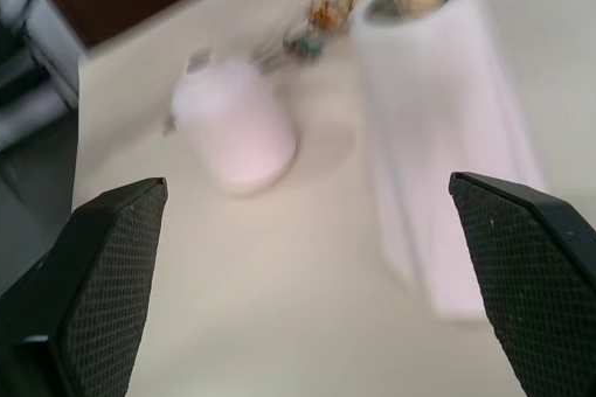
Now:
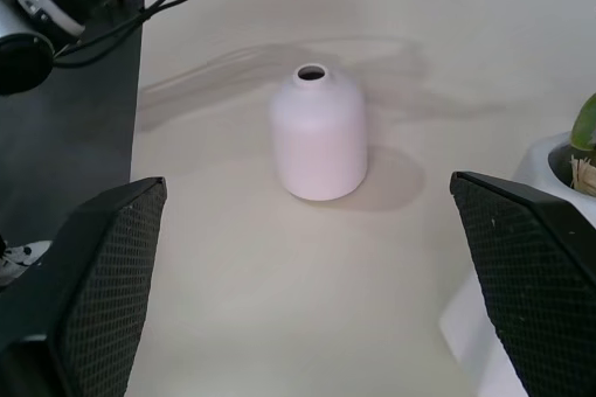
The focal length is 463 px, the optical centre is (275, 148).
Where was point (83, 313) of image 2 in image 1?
on the gripper
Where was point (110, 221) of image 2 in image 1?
on the gripper
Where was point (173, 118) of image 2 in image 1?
[111, 160]
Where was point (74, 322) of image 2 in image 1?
on the gripper
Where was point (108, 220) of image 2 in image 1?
on the gripper
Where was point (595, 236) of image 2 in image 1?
on the gripper
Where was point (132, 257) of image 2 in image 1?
on the gripper
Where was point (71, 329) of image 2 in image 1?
on the gripper
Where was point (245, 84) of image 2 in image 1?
hidden
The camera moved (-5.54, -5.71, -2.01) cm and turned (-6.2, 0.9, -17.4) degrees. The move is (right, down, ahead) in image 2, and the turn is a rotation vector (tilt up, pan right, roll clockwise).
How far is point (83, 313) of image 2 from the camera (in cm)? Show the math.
In image 1: it moves with the camera, so can't triangulate
Depth by eye ≈ 6.0 cm
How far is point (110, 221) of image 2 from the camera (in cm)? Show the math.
In image 1: it moves with the camera, so can't triangulate
Depth by eye ≈ 7.3 cm
